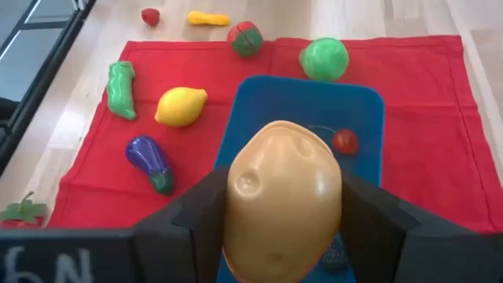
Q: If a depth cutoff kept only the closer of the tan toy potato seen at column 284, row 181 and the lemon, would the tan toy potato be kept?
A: Yes
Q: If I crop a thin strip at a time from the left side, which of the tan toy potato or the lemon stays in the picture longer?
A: The tan toy potato
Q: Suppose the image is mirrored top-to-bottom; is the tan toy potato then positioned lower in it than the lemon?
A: No
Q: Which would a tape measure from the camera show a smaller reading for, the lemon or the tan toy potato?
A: The tan toy potato
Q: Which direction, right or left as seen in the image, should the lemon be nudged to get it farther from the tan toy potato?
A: Left
